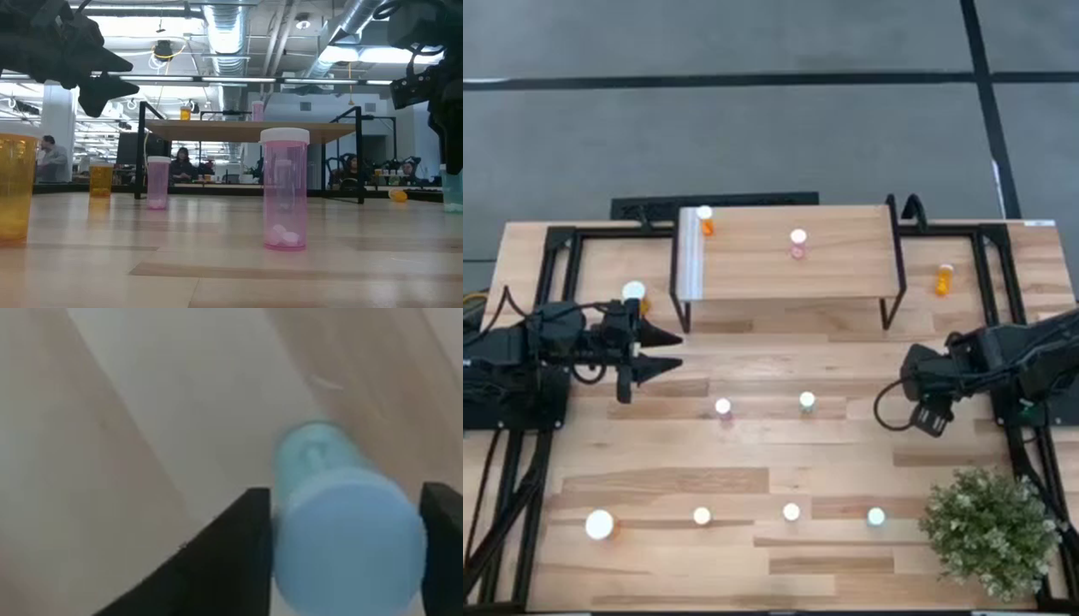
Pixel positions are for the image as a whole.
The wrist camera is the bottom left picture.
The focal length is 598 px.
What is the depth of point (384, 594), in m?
0.095
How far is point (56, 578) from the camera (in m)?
0.161
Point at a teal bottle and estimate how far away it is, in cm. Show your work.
Location: (346, 545)
Opposite edges: (275, 526), (423, 526)
Span in pixels = 423 - 275 = 148 px
Actual span ≈ 2.3 cm
Depth = focal length * actual span / span in pixels = 598 * 2.3 / 148 = 9.3 cm
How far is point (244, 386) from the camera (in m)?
0.153
